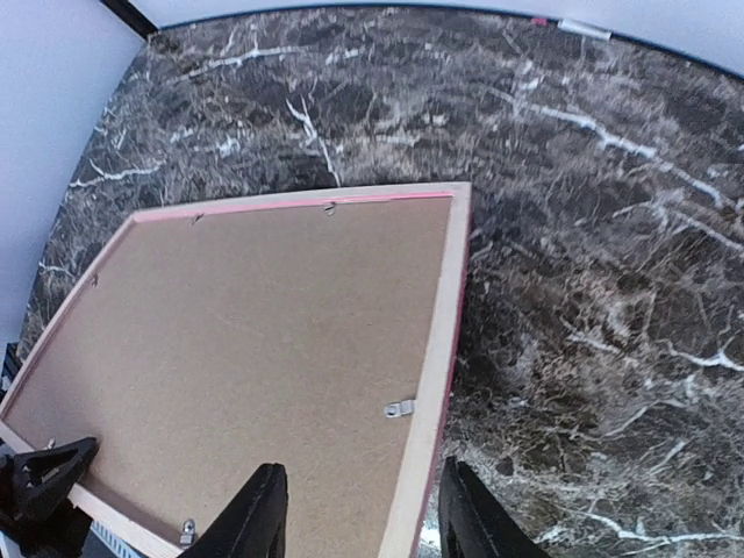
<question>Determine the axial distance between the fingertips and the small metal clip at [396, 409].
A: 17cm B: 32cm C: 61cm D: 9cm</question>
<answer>D</answer>
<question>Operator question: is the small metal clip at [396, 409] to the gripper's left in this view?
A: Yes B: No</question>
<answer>B</answer>
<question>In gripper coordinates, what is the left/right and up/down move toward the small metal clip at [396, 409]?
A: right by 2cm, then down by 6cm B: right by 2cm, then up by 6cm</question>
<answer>A</answer>
